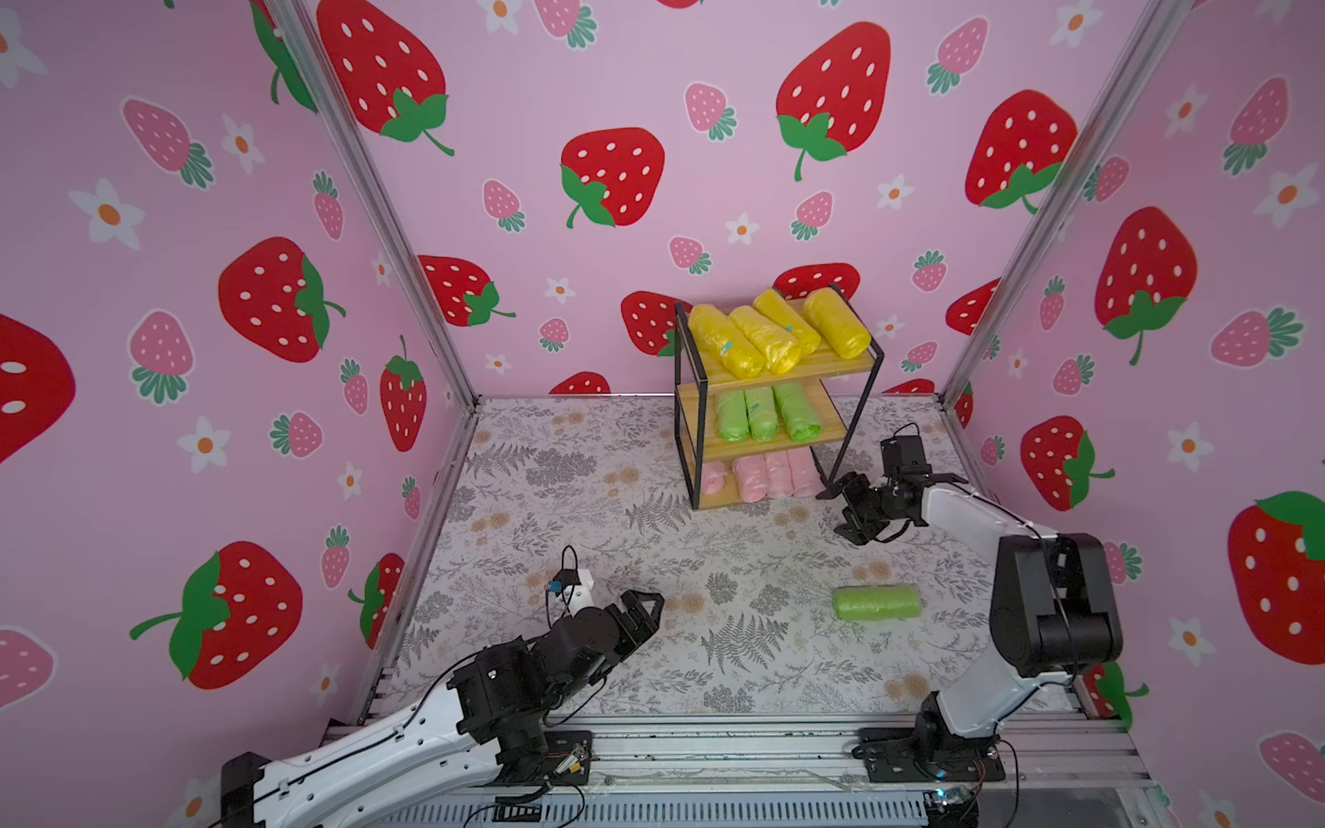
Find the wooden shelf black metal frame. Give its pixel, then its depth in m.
(770, 438), 0.914 m
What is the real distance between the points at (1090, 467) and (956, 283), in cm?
44.4
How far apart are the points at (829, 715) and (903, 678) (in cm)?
14.1
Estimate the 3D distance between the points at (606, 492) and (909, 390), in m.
0.789
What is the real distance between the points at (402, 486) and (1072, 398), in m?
1.243
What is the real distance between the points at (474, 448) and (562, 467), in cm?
21.4
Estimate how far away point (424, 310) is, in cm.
103.4
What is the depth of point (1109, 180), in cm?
80.8
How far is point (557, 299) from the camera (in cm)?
106.7
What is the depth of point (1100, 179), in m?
0.830
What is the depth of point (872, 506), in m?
0.822
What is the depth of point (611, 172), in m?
0.877
